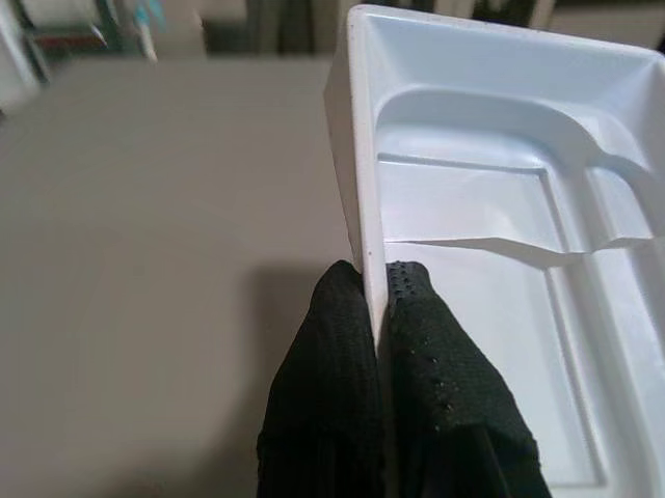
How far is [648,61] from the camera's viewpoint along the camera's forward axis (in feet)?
0.437

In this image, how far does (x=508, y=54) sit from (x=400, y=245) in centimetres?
6.3

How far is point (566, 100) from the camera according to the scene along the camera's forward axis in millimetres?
136

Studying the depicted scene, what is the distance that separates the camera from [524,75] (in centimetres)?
12.7

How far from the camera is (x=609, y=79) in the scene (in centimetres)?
13.3

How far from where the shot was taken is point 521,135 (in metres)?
0.145

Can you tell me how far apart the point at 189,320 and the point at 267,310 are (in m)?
0.041

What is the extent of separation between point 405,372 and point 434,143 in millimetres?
96

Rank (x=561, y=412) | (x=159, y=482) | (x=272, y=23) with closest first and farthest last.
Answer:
(x=561, y=412)
(x=159, y=482)
(x=272, y=23)

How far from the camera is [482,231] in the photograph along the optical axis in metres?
0.132

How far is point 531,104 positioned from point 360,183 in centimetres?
8.1

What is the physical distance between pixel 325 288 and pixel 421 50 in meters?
0.078

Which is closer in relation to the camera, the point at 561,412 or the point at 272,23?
the point at 561,412

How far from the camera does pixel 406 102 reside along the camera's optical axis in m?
0.129

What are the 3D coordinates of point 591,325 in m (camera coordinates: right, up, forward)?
(0.075, -0.022, 0.122)

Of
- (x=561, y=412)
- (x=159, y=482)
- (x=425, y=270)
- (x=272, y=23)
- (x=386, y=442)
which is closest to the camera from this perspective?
(x=386, y=442)

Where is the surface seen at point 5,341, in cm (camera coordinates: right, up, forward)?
(-16.4, -4.5, 20.7)

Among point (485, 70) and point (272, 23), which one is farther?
point (272, 23)

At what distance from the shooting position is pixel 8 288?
0.759ft

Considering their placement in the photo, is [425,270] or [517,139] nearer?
[425,270]

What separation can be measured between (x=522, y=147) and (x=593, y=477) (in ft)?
0.336

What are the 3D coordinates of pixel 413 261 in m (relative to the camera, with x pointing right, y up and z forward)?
(0.016, -0.002, 0.086)

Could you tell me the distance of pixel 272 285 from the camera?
0.240 metres
